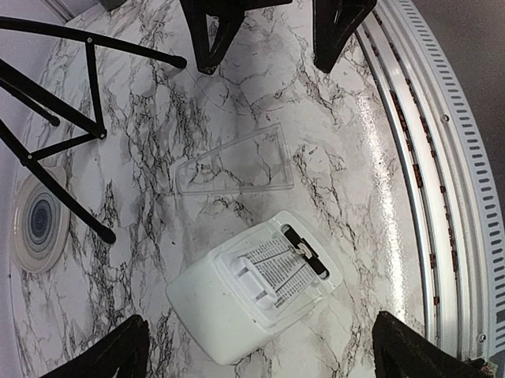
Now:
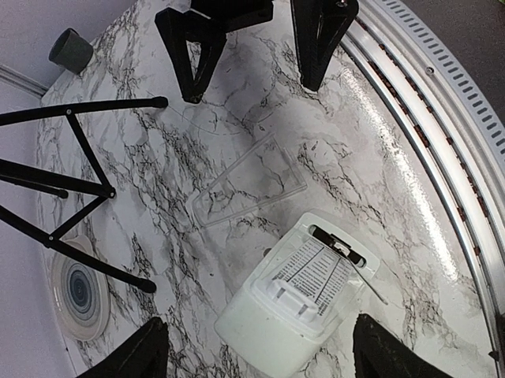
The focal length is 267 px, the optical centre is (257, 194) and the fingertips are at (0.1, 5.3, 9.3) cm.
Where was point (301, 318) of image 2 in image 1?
[258, 303]
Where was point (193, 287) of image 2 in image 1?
[152, 250]
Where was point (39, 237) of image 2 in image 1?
[19, 153]
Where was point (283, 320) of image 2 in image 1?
[239, 299]
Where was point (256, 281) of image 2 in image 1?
[222, 254]
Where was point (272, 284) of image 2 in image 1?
[237, 261]
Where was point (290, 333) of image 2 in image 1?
[243, 315]
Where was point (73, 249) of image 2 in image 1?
[49, 176]
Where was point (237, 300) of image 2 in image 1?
[197, 267]
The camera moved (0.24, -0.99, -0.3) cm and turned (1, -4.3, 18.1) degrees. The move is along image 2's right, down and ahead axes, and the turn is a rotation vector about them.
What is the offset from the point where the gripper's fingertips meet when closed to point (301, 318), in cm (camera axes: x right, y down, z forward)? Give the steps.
Match in image 1: (258, 303)
Lens distortion: too large to triangulate
Estimated depth ≈ 8.8 cm
Right of the camera ≈ 1.6 cm
Down from the camera ≈ 4.5 cm
Offset = (right, down, depth) - fingertips = (1.6, 4.5, 8.8) - (0.1, 5.3, 9.3) = (1.5, -0.8, -0.5) cm
Between the fingers? yes
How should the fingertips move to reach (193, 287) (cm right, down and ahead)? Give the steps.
Match in image 1: (152, 250)
Lens distortion: small
With the camera's turn undone = (152, 250) rotated by (-1, 4.3, -18.1) degrees = (196, 280)
Parallax in y = 280 - 287 = -7 px, too small to triangulate
Estimated depth ≈ 32.1 cm
Right of the camera ≈ -8.2 cm
Down from the camera ≈ 11.8 cm
Offset = (right, down, depth) - fingertips = (-8.2, 11.8, 32.1) - (0.1, 5.3, 9.3) = (-8.3, 6.5, 22.8) cm
Between the fingers? no
